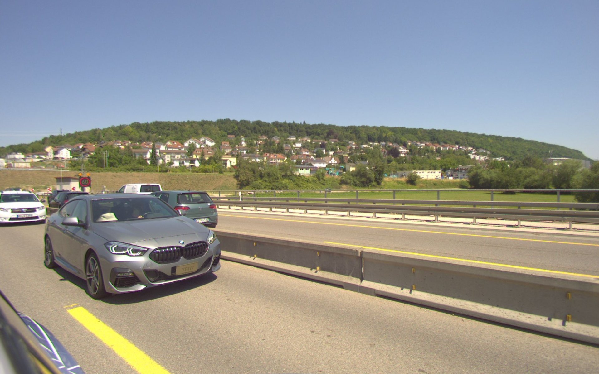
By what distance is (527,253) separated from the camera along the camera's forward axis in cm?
684

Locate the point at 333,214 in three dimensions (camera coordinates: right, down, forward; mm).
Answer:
(1964, 1427, 15784)

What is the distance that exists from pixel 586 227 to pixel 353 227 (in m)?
7.21

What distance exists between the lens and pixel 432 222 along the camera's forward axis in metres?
12.0

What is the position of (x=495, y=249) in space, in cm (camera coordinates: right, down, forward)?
(470, 144, 728)

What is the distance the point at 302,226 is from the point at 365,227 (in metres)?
2.43

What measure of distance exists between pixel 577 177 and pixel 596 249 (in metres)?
52.3

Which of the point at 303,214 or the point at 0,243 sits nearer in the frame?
the point at 0,243

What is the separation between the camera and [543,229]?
9.87 metres

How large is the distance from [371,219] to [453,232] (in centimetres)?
389

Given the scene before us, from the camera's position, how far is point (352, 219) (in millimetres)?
14100

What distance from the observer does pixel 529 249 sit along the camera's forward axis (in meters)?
7.24

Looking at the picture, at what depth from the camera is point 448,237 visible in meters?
9.10

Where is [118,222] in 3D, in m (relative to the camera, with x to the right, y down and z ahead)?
(-3.07, 0.61, 5.40)

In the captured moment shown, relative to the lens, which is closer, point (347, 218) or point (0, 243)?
point (0, 243)

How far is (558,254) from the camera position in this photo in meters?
6.62

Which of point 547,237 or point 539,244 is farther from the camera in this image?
point 547,237

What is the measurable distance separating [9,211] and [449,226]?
736 inches

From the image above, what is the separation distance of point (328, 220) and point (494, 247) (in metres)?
7.74

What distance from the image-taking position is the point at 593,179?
1599 inches

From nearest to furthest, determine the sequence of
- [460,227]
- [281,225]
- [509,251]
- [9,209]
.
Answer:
[509,251] → [460,227] → [281,225] → [9,209]

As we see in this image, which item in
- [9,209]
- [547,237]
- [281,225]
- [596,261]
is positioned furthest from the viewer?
[9,209]

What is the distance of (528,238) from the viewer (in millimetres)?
8812
